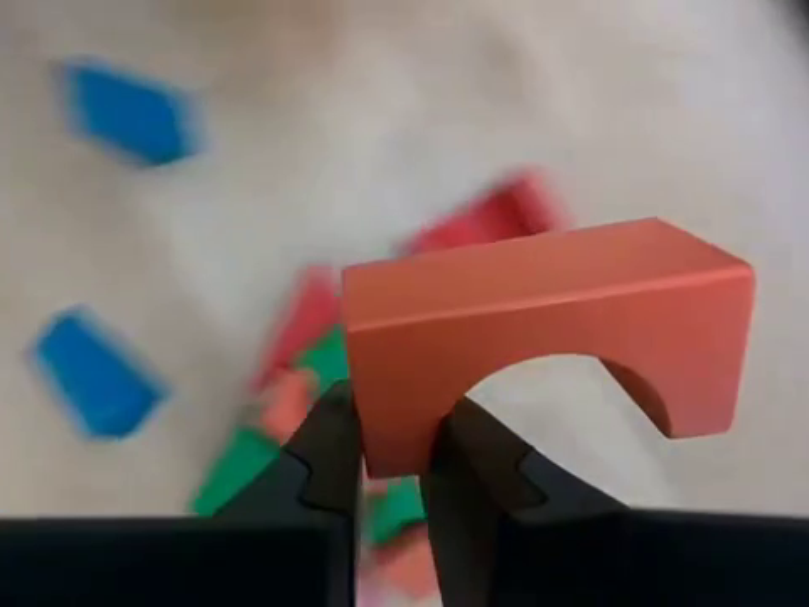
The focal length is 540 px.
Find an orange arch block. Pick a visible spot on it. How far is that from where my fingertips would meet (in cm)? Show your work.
Where the fingertips would meet: at (388, 398), depth ~ 10.9 cm
Orange arch block: at (624, 294), depth ~ 7.6 cm
Forward = object depth - fingertip depth = 7.6 - 10.9 = -3.3 cm
Right of the fingertips ~ 3.0 cm
Down from the fingertips ~ -2.0 cm
Straight-line distance = sqrt(forward**2 + right**2 + down**2) = sqrt((-3.3)**2 + 3.0**2 + (-2.0)**2) = 4.9 cm
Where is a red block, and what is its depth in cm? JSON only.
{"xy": [312, 314], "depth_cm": 22.7}
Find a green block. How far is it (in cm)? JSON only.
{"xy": [250, 454], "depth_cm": 23.7}
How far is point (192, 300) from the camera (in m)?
0.26
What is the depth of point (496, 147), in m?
0.25
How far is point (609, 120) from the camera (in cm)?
24.5
